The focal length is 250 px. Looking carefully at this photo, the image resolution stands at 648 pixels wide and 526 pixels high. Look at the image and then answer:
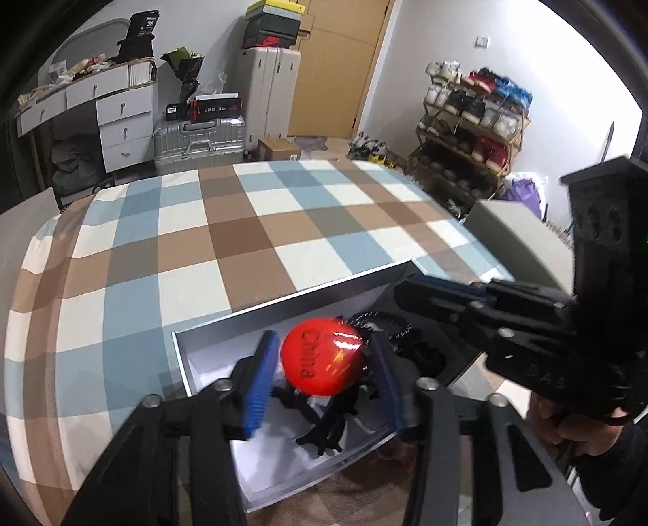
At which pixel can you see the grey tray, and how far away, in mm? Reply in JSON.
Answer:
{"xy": [284, 308], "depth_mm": 148}

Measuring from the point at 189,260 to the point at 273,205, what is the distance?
0.460 ft

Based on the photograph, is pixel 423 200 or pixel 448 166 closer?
pixel 423 200

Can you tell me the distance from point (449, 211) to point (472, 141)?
480 mm

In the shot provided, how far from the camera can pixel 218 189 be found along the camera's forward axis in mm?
325

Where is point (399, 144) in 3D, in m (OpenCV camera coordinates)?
(0.635, -1.124, 1.836)

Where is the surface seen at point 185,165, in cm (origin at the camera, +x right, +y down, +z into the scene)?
(-67.7, -54.2, 99.2)

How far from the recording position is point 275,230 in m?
0.286

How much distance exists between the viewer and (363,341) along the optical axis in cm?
12.5

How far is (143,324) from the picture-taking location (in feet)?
0.551

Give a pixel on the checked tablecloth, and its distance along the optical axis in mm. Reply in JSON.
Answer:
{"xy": [210, 243], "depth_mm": 249}

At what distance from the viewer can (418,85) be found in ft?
4.737

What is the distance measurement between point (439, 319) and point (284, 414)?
0.384 feet

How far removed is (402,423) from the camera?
0.207 feet

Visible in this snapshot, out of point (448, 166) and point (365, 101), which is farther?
point (365, 101)

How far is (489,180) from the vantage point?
115.5cm

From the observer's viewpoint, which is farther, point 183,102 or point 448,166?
point 448,166

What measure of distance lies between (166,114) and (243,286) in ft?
4.139

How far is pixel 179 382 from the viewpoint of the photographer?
0.482 feet

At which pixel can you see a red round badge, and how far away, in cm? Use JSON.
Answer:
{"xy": [322, 362], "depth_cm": 11.6}
